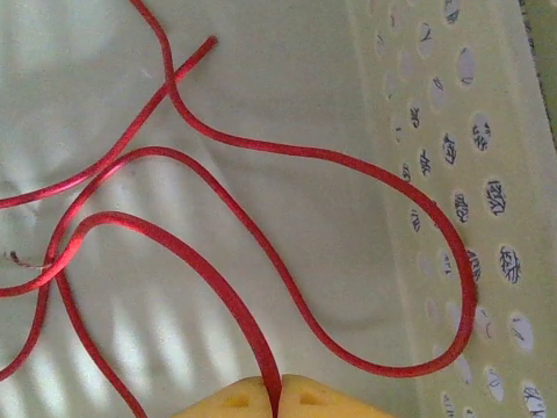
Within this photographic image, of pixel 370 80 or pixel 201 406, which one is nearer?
pixel 201 406

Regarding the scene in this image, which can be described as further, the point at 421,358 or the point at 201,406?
the point at 421,358

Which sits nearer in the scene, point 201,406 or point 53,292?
point 201,406

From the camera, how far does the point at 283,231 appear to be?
16.4 centimetres

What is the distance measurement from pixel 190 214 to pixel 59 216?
4.9 cm

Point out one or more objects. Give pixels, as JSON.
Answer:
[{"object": "red cable", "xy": [243, 173]}]

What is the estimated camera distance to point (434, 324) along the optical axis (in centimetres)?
14.5

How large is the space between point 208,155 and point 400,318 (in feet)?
0.30

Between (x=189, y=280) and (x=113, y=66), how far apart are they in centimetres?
8.6

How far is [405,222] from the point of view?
158mm

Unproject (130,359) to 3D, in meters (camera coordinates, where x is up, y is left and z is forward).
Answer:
(-0.055, 0.054, 0.160)

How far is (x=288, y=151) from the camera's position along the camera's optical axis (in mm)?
164

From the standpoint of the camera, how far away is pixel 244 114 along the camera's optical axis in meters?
0.17

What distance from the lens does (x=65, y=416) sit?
0.16 m

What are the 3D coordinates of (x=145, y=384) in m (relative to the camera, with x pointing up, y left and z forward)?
(-0.064, 0.048, 0.160)

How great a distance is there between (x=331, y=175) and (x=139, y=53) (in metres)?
0.09

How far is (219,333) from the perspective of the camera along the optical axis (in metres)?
0.16

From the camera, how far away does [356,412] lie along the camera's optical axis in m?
0.07
